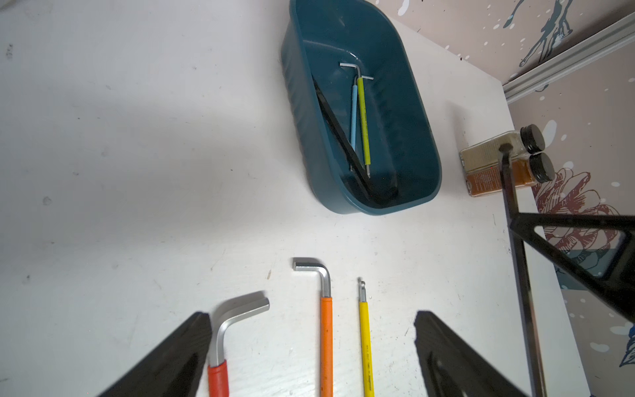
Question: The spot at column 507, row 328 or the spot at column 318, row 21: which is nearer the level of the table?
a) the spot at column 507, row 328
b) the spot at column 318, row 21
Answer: a

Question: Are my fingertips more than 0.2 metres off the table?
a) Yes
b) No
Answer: b

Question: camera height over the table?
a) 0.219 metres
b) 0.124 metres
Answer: a

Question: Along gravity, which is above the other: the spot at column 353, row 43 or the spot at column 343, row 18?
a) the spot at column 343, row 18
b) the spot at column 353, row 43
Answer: a

